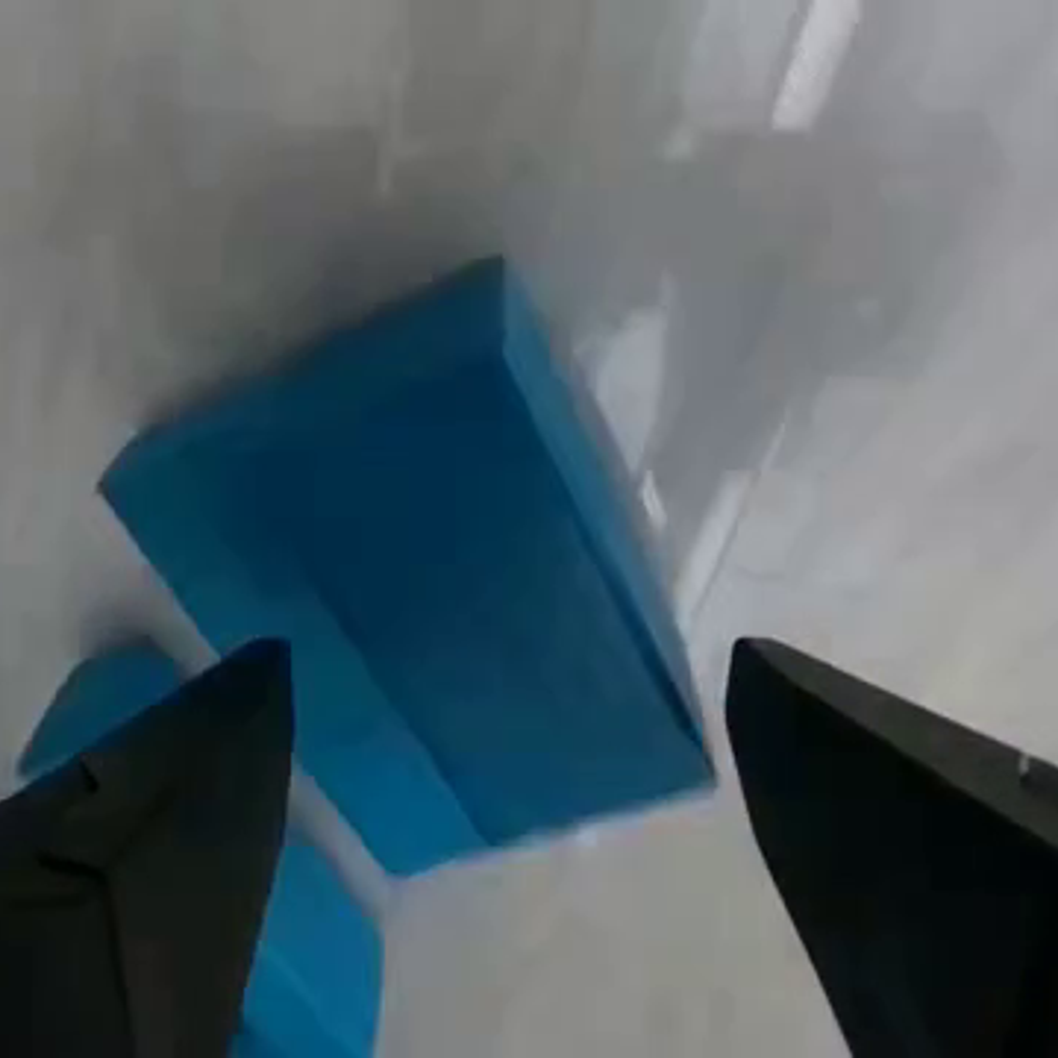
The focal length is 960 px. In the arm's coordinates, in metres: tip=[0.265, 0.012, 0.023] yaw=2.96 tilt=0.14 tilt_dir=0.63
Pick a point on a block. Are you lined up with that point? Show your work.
Block: at (409, 574)
Spot straight below the gripper: (503, 675)
Error right in the picture ≈ -0.010 m
Error up in the picture ≈ 0.012 m
Picture right, in the arm's axes = (cos(yaw), sin(yaw)) = (cos(2.96), sin(2.96)) = (-0.984, 0.181)
Picture up, in the arm's axes = (-sin(yaw), cos(yaw)) = (-0.181, -0.984)
Move = error right · picture right + error up · picture up = -0.010 · (-0.984, 0.181) + 0.012 · (-0.181, -0.984) = (0.008, -0.014) m
New position = tip + move = (0.265, 0.012) + (0.008, -0.014) = (0.273, -0.002) m
Distance to move = √(0.008² + (-0.014)²) = 0.016 m
Lined up (within 0.02 m)? 0.016 < 0.02, so yes
